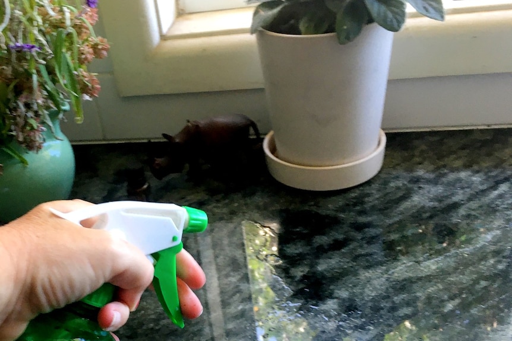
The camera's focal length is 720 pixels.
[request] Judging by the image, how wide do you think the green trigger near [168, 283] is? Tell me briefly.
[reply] In reality, the green trigger near [168, 283] is 1.9 centimeters wide.
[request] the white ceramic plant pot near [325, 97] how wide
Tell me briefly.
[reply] The width across the white ceramic plant pot near [325, 97] works out to 16.2 centimeters.
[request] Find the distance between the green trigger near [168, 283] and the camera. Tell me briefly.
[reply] The depth of the green trigger near [168, 283] is 58.2 centimeters.
